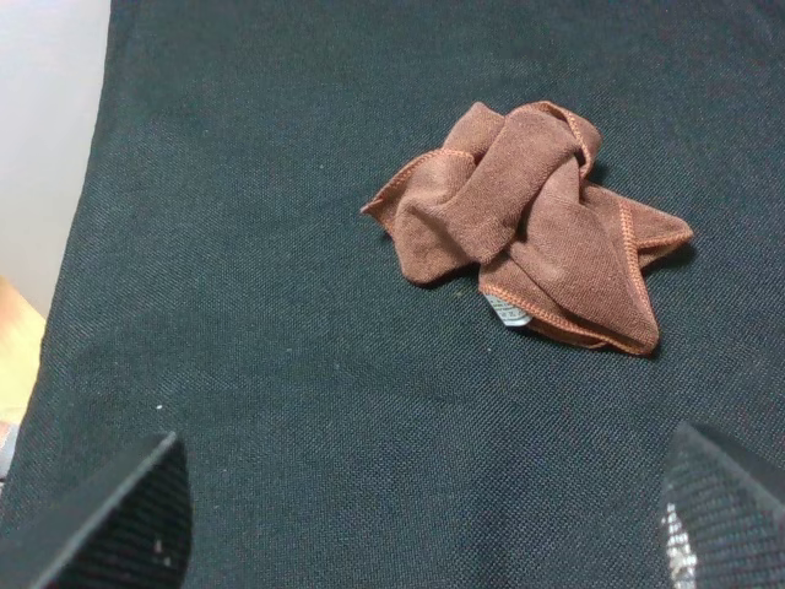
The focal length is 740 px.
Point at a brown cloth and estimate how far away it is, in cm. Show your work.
Pixel: (503, 199)
Edge pixels: (409, 163), (652, 261)
Apparent size = sqrt((652 - 409)^2 + (261 - 163)^2) = 262 px
Physical size ≈ 14.3 cm
Depth = focal length * physical size / apparent size = 740 * 14.3 / 262 = 40.4 cm
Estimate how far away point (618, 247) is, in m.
0.404
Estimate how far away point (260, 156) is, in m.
0.477
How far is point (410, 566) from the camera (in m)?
0.339
